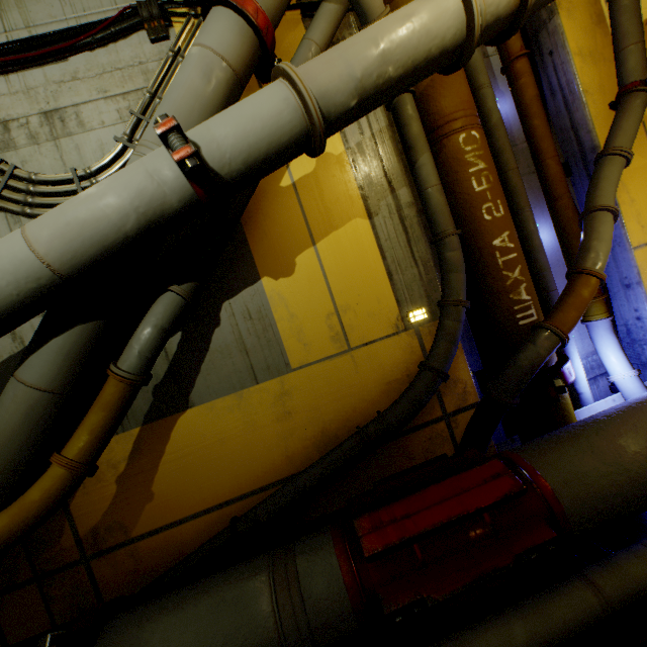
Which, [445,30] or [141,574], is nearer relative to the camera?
[445,30]

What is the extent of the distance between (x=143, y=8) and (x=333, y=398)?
433 cm

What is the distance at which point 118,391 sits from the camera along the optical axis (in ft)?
8.30

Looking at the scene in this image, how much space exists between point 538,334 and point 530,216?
1.58m

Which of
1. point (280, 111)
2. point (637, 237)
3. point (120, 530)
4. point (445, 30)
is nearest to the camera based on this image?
point (280, 111)

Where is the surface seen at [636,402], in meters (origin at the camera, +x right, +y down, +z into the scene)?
(2.77, 0.70, 2.87)

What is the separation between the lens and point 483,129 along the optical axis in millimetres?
3848

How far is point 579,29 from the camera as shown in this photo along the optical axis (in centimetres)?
385

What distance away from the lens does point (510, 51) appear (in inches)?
151

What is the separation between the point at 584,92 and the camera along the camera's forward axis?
3844mm

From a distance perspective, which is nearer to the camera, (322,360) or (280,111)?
(280,111)

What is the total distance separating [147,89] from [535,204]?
4.71 meters

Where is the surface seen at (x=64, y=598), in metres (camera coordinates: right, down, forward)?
(-2.51, 2.67, 3.13)

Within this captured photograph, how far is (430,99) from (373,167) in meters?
0.89

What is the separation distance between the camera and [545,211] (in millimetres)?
4262

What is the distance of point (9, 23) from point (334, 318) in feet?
14.0

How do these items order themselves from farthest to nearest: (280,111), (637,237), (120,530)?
1. (637,237)
2. (120,530)
3. (280,111)

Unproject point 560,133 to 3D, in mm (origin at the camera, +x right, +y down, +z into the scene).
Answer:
(3103, -2481, 4234)

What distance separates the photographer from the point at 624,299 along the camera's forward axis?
13.6 feet

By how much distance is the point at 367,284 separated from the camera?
11.5 feet

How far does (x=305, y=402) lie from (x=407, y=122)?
309 cm

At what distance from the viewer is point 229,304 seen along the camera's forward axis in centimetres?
335

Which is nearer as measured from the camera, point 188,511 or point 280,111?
point 280,111
